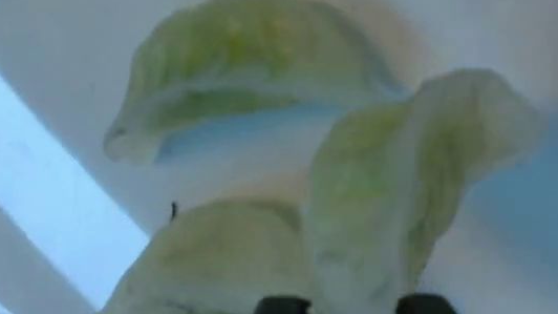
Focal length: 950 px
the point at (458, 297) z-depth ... 19.4 centimeters
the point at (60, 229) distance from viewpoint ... 21.3 centimeters
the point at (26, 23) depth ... 20.0 centimeters
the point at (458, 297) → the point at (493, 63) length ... 4.9 centimeters
